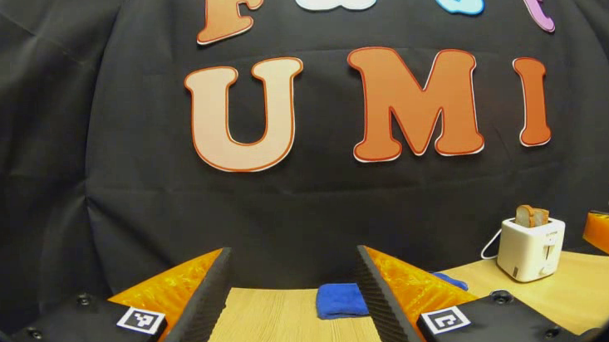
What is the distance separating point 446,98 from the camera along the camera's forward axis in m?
0.569

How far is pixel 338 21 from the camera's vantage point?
0.593 m

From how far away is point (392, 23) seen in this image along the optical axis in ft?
1.911

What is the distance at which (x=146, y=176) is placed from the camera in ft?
2.066

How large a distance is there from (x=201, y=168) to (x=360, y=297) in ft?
1.726

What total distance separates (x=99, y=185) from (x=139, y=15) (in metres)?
0.654

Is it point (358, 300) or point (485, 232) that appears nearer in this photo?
point (358, 300)

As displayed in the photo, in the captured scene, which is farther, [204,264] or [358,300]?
[358,300]

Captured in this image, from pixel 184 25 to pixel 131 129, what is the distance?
39.5 centimetres

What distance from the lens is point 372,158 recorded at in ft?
1.985

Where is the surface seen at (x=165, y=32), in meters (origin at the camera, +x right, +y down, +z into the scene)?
(-0.434, -0.478, 0.640)

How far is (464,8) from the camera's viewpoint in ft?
1.771

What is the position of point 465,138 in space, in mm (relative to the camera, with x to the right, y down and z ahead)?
(402, -79, 571)

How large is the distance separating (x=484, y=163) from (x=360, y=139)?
345 mm

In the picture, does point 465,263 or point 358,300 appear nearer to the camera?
point 358,300

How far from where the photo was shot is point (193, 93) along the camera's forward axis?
63.0cm

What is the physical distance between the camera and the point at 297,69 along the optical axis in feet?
1.977

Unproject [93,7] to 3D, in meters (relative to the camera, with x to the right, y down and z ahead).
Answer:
(-0.667, -0.557, 0.477)

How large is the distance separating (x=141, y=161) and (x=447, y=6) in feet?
3.325

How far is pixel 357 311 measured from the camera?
0.494m

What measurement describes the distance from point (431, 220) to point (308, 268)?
33.8cm
